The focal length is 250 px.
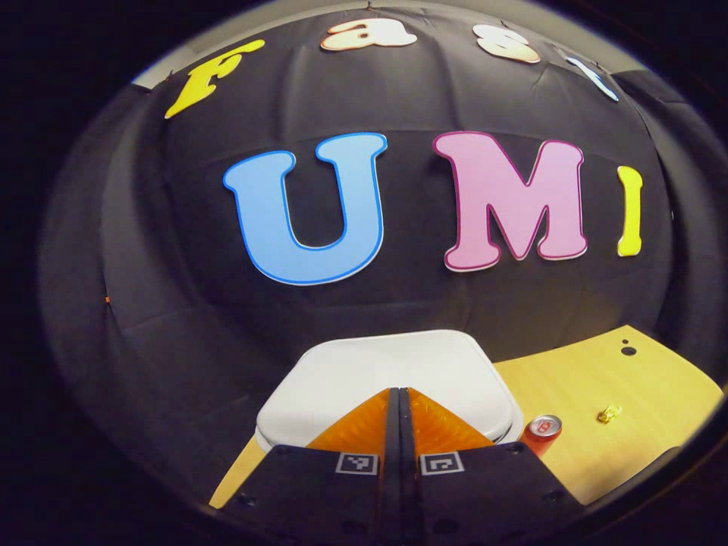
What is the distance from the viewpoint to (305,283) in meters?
0.486

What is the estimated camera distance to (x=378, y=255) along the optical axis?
460 mm

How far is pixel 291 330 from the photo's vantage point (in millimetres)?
546

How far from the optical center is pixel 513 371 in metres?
0.501

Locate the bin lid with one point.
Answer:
[387,375]

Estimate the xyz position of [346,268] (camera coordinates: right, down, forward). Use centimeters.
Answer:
(-3.4, -0.9, 47.0)

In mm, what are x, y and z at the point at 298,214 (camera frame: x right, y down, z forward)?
(-129, -126, 446)

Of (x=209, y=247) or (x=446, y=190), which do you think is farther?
(x=209, y=247)

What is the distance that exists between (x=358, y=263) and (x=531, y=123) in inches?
20.08

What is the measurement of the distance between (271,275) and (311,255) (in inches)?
4.16

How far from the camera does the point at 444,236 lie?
43.5 centimetres

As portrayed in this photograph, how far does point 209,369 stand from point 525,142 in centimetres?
104.6

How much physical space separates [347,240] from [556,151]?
19.83 inches

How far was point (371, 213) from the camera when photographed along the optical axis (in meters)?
0.431

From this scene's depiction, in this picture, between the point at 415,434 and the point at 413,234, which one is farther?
the point at 413,234

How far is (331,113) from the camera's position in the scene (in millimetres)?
379

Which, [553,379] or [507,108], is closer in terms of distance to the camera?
[507,108]

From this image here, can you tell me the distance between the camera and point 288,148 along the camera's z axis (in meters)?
0.405
